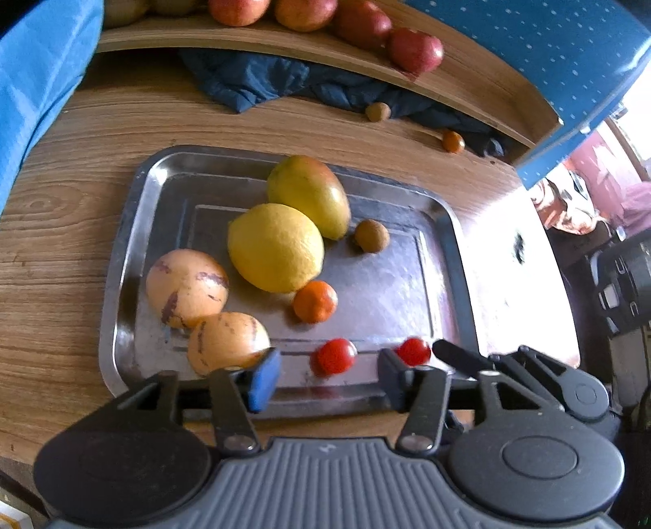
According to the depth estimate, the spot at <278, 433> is 17.9 centimetres from the camera.
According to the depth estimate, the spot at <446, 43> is 31.4 centimetres from the camera.
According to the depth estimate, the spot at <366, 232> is 24.0 centimetres from the camera.
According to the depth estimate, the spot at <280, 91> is 28.0 centimetres from the camera.
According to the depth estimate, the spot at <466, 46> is 31.5 centimetres from the camera.
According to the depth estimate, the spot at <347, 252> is 24.9 centimetres from the camera.
